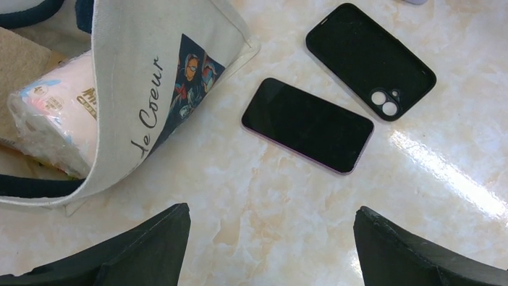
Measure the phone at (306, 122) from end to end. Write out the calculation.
Physical size ≈ 14.5 cm
Opposite edges: (253, 97), (362, 150)
Size in pixels = √((362 - 253)² + (150 - 97)²) = 121 px
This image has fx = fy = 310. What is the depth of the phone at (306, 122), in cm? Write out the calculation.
Distance = focal length · physical size / size in pixels = 310 · 14.5 / 121 = 37.1 cm
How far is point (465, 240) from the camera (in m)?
0.324
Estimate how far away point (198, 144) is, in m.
0.394
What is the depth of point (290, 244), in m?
0.354
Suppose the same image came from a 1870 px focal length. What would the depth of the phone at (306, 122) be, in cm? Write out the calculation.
Distance = focal length · physical size / size in pixels = 1870 · 14.5 / 121 = 224.1 cm
